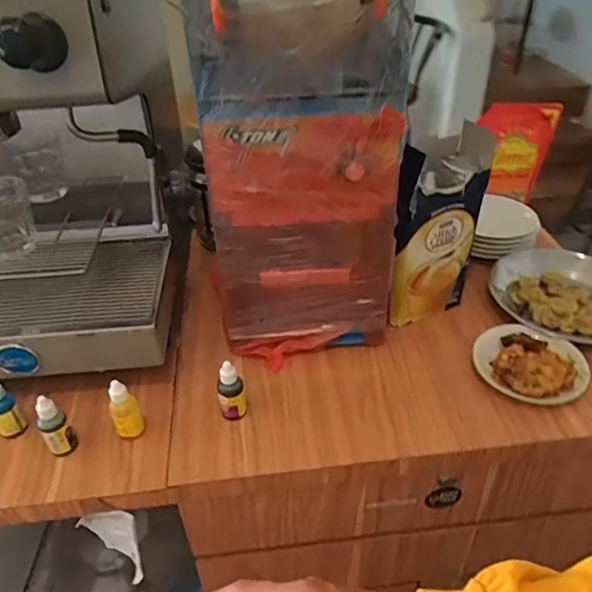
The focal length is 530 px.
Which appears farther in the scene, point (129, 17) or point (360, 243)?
point (129, 17)

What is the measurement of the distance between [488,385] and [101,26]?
0.799m

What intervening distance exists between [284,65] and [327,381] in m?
0.375

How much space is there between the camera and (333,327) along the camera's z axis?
69.1 centimetres

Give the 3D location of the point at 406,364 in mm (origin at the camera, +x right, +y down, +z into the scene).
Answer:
(144, 88, 687)

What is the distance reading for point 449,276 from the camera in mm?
731

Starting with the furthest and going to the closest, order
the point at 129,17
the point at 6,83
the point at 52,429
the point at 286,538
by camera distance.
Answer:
the point at 129,17 > the point at 286,538 > the point at 52,429 > the point at 6,83

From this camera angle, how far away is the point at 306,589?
352 mm

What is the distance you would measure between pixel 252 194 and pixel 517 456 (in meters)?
0.416

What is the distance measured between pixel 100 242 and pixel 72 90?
0.867 ft

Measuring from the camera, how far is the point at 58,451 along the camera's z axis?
23.48 inches

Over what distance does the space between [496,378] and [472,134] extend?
0.316 m

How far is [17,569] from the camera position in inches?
42.82

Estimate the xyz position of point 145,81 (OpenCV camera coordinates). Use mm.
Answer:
(-250, -357, 880)

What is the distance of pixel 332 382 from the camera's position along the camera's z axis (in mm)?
668

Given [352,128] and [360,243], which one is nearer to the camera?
[352,128]

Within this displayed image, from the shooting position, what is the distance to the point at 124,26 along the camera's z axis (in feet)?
2.766

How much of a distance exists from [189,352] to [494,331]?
408 millimetres

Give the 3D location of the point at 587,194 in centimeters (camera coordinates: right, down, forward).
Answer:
(118.8, -41.3, 216.0)

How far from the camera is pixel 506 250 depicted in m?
0.824

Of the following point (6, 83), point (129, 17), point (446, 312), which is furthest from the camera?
point (129, 17)

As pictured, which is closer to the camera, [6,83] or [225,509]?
[6,83]

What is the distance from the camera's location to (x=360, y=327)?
0.693m
